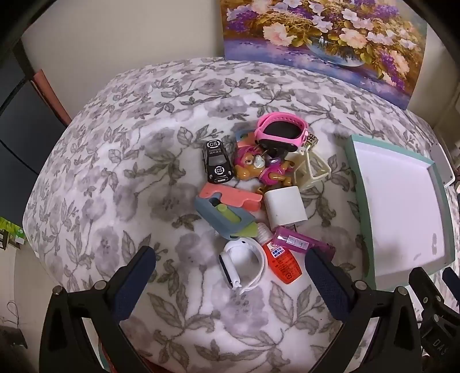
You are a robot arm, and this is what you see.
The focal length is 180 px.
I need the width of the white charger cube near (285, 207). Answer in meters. That'd be about 0.042 meters.
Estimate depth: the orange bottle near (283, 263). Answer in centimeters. Roughly 16.5 centimeters from the viewpoint.
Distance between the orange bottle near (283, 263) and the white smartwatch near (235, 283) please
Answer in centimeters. Around 5.3 centimeters.
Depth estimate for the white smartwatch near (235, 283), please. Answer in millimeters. Roughly 148 millimeters.
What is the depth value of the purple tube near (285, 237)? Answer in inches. 6.6 inches.
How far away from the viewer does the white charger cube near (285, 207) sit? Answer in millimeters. It's about 183 millimeters away.
